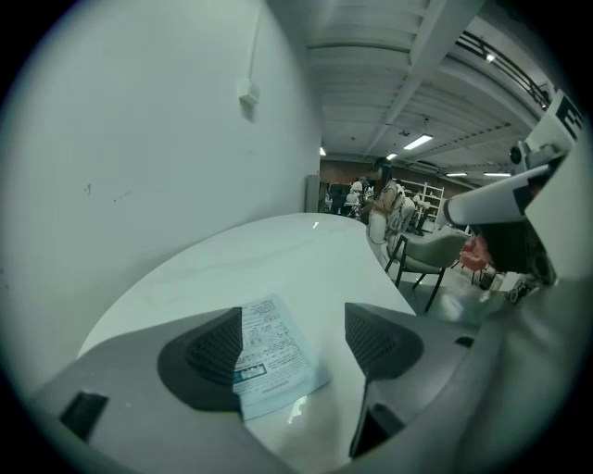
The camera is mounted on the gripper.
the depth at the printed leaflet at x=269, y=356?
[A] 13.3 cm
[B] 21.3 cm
A
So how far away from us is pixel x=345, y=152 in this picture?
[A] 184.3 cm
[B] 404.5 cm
B
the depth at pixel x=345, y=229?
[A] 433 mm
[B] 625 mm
B
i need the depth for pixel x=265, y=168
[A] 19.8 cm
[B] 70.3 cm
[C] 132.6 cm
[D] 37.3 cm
B
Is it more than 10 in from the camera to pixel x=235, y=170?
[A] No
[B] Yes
B
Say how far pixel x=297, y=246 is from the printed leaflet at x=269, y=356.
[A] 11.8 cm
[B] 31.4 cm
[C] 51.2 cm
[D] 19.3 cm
B
